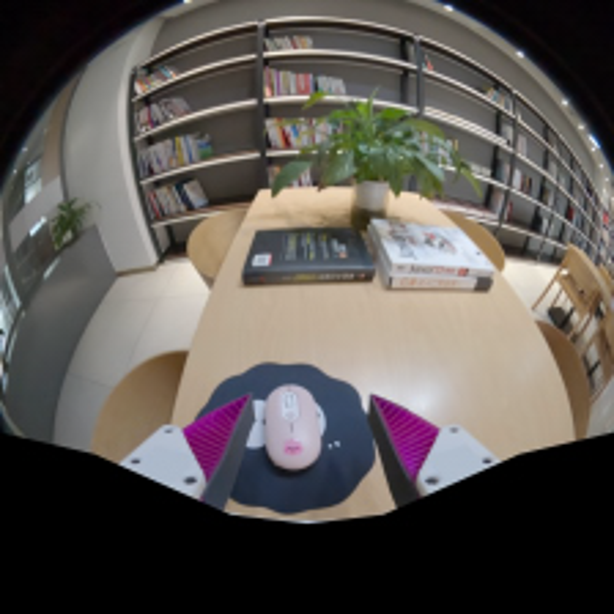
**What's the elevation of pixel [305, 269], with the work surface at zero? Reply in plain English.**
Its height is 1.1 in.

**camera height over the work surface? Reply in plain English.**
The camera is at 11.0 in.

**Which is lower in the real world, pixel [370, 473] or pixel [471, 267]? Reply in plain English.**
It's pixel [370, 473].

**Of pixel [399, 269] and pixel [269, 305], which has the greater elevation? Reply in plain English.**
Pixel [399, 269] is higher.

